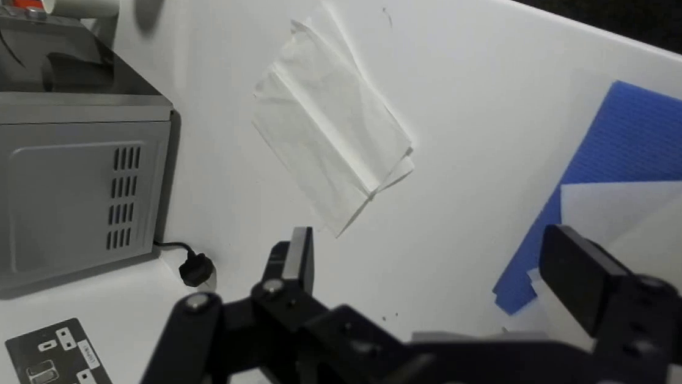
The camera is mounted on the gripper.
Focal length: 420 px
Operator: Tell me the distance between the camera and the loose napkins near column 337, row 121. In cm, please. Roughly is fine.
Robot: From the lens, the loose napkins near column 337, row 121 are about 44 cm away.
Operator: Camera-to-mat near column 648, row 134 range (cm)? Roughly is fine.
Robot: Seen from the camera, the mat near column 648, row 134 lies at a depth of 26 cm.
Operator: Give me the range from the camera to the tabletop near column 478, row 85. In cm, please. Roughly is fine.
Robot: In camera coordinates, the tabletop near column 478, row 85 has a depth of 34 cm.
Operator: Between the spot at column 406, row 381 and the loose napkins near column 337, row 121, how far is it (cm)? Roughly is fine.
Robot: From the loose napkins near column 337, row 121 to the spot at column 406, row 381 it is 38 cm.
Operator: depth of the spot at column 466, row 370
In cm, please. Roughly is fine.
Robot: Looking through the camera, the spot at column 466, row 370 is about 8 cm away.
